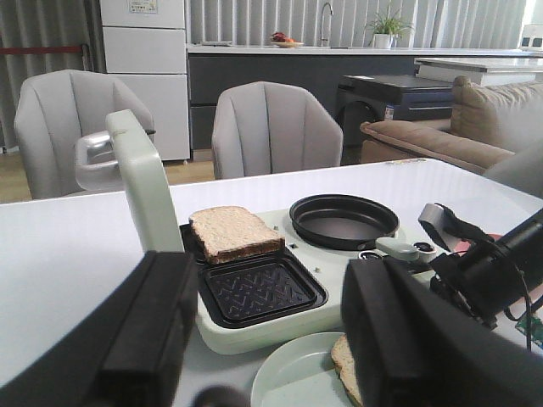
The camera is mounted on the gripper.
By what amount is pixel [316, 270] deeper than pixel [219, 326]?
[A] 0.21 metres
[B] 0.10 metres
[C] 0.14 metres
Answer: [B] 0.10 metres
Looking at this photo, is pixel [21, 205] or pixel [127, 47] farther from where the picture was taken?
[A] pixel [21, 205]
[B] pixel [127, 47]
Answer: [B] pixel [127, 47]
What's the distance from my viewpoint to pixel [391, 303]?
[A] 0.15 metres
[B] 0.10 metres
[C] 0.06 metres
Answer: [B] 0.10 metres
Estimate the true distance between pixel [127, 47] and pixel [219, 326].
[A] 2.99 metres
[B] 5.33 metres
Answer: [A] 2.99 metres
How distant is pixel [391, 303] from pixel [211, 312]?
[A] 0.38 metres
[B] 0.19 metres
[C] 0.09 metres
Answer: [A] 0.38 metres
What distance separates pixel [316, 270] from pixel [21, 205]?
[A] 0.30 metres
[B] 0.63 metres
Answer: [B] 0.63 metres
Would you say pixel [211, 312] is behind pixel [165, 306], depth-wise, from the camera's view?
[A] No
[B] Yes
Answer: [B] Yes
